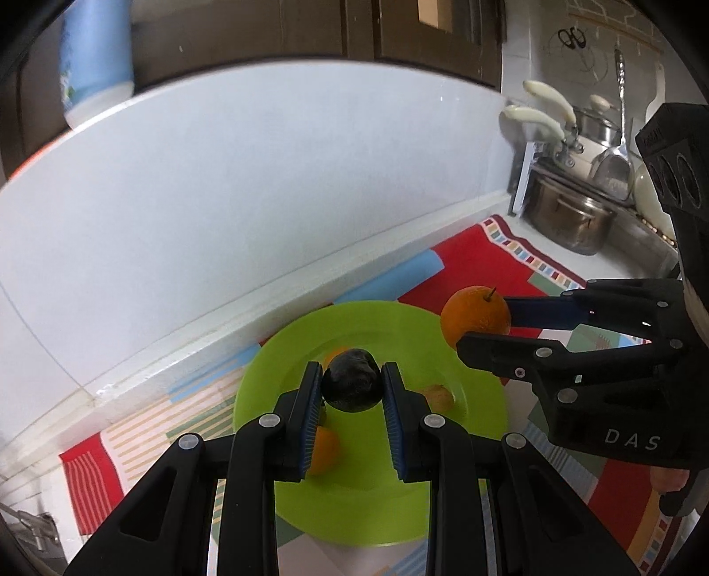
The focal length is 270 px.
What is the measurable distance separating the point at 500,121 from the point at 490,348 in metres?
0.418

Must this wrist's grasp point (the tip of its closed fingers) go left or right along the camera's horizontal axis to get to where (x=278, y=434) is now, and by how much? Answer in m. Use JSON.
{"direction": "left", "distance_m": 0.021}

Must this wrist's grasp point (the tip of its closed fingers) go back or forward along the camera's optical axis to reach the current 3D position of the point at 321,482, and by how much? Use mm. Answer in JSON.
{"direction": "forward", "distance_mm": 29}

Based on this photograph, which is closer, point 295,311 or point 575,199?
point 295,311

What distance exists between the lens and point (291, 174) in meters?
0.195

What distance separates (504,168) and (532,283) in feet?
0.797

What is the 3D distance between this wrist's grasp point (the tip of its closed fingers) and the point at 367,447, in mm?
93

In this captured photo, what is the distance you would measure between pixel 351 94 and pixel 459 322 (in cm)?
19.8

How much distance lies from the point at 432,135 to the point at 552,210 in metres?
0.298

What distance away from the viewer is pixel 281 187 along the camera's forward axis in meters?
0.197

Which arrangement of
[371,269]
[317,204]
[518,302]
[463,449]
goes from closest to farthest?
[463,449], [518,302], [317,204], [371,269]

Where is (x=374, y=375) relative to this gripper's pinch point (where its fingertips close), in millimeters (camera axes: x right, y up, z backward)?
(10, 5, 23)

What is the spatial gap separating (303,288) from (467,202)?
297mm

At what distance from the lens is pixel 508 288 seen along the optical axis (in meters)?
0.310

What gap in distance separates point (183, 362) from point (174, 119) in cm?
19.4

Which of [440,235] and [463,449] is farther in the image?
[440,235]

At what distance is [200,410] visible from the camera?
0.659ft

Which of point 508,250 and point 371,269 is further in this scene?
point 508,250

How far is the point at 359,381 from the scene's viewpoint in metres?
0.103

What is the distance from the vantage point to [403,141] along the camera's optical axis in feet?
0.792

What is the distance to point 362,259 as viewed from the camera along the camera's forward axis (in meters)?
0.288

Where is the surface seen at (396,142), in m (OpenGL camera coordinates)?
(0.045, 0.159, -0.237)

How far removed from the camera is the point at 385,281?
306 millimetres

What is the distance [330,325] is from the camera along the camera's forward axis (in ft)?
0.844

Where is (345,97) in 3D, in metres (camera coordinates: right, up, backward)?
(-0.005, 0.167, -0.179)

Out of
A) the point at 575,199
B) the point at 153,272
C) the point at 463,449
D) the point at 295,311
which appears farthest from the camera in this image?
the point at 575,199

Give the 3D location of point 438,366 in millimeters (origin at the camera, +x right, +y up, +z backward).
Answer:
(77, -58, -228)
